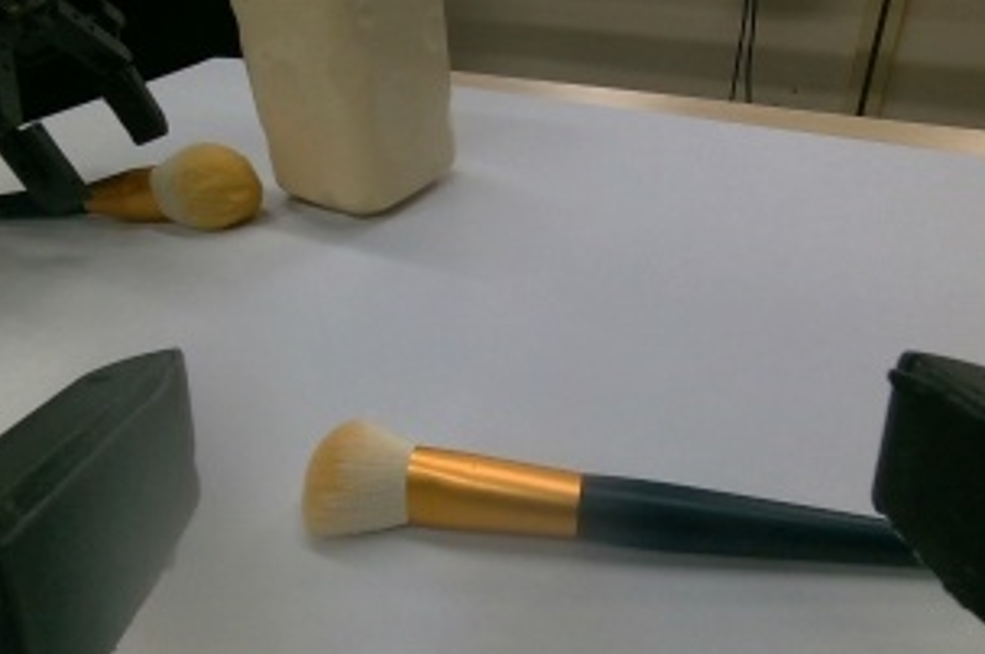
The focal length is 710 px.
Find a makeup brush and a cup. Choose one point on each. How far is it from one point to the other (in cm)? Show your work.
Makeup brush: pixel (387, 480), depth ≈ 18.7 cm
Cup: pixel (338, 17), depth ≈ 29.8 cm
Gap in the image plane ≈ 17.5 cm
Depth gap = 29.8 - 18.7 = 11.1 cm
Straight-line distance = √(gap in the image plane² + depth gap²) = √(17.5² + 11.1²) = 20.7 cm
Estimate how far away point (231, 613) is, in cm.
17.8
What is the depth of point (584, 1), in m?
1.502
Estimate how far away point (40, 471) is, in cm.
6.1
